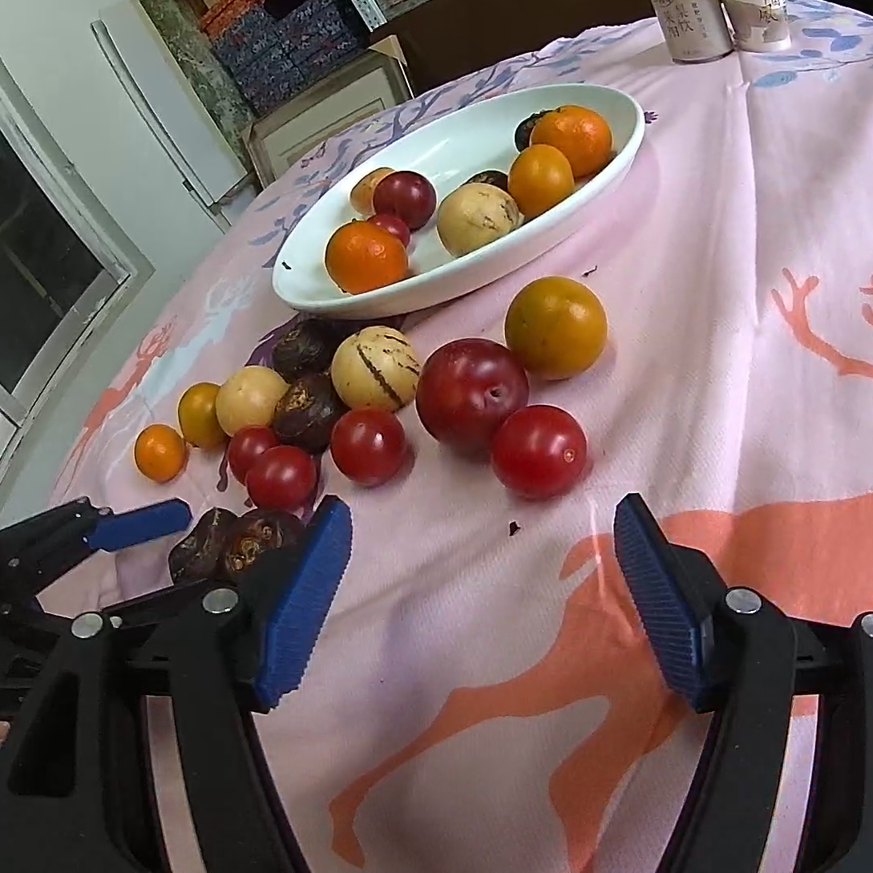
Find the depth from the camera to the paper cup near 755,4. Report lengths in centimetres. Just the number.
28.6
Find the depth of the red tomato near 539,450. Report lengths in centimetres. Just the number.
14.2
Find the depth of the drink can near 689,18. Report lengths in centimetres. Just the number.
32.7
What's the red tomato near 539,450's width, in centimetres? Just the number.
2.9
